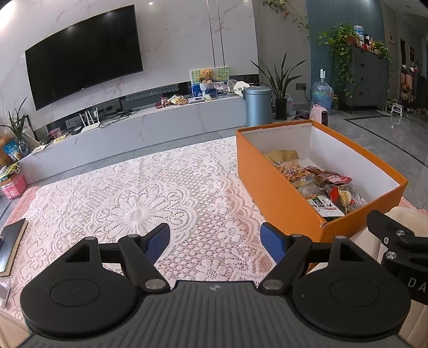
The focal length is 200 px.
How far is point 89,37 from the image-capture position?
1166mm

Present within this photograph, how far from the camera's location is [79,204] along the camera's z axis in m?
0.440

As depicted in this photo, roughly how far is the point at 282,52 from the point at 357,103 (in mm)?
1305

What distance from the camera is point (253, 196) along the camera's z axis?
392 millimetres

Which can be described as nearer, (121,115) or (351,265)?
(351,265)

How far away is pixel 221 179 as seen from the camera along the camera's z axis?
0.471m

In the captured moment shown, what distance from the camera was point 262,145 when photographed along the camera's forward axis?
0.448 meters

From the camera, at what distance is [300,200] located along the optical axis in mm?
222

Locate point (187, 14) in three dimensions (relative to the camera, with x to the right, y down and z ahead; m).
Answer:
(-0.257, -1.570, 1.396)

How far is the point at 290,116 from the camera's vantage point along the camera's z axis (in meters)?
2.058

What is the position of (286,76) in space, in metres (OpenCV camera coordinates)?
(0.790, -1.141, 1.890)

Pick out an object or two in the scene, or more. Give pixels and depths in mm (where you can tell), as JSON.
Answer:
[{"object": "white-and-green packet", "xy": [324, 205], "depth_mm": 307}, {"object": "lace cloth", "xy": [139, 204]}, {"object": "dark book", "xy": [12, 243]}]

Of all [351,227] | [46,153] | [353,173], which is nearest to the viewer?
[351,227]

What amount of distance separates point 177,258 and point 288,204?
0.191 meters

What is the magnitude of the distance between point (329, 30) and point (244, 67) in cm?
144.0

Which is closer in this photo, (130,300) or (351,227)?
(130,300)

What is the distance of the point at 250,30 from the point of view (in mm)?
1637

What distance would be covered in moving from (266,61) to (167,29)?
3.613 feet
